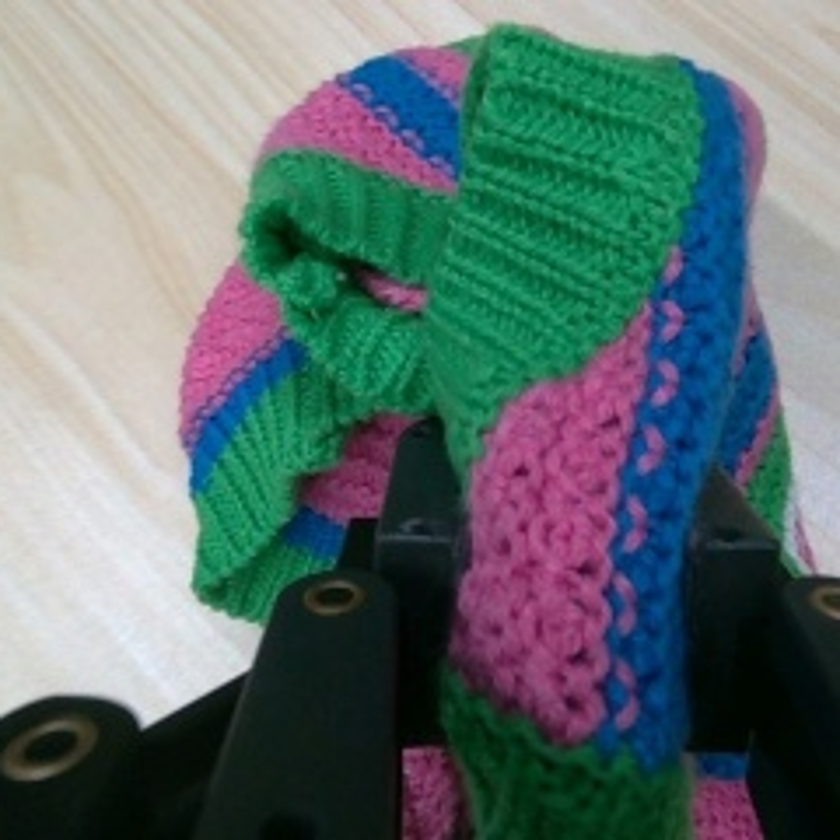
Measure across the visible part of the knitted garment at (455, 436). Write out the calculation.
True span ~ 9.1 cm
Edge pixels: (187, 445), (782, 427)
Span in pixels = sqrt((782 - 187)**2 + (445 - 427)**2) = 595 px
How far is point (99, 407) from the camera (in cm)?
18.4
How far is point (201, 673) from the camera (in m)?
0.166
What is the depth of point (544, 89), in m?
0.084
